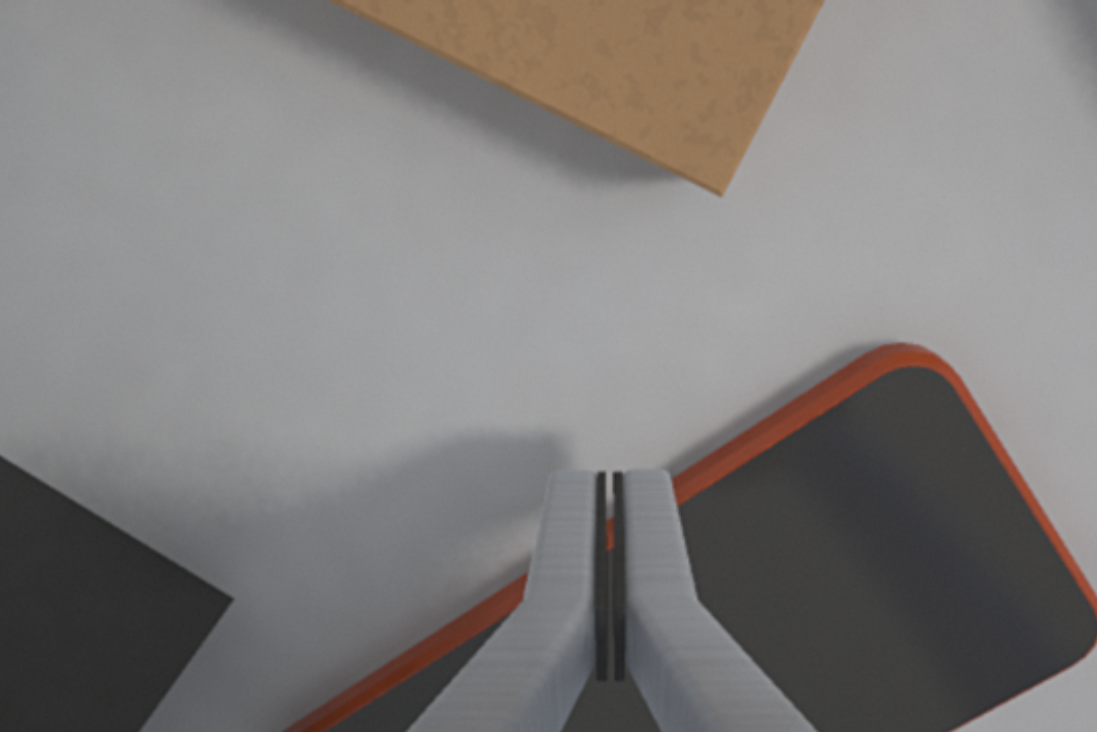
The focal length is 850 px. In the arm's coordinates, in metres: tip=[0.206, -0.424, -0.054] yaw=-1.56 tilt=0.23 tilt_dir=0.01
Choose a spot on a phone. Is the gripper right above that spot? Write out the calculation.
Phone: pixel (825, 574)
Spot straight below the gripper: (609, 455)
Gap right in the picture: about 0.039 m
Gap up in the picture: about -0.019 m
Picture right, in the arm's axes = (cos(yaw), sin(yaw)) = (cos(-1.56), sin(-1.56)) = (0.011, -1.000)
Picture up, in the arm's axes = (-sin(yaw), cos(yaw)) = (1.000, 0.011)
Move = gap right * picture right + gap up * picture up = 0.039 * (0.011, -1.000) + (-0.019) * (1.000, 0.011) = (-0.019, -0.039) m
New position = tip + move = (0.206, -0.424) + (-0.019, -0.039) = (0.187, -0.463) m
Length of the move = sqrt((-0.019)^2 + (-0.039)^2) = 0.043 m
Lined up (within 0.02 m)? 0.043 >= 0.02, so no
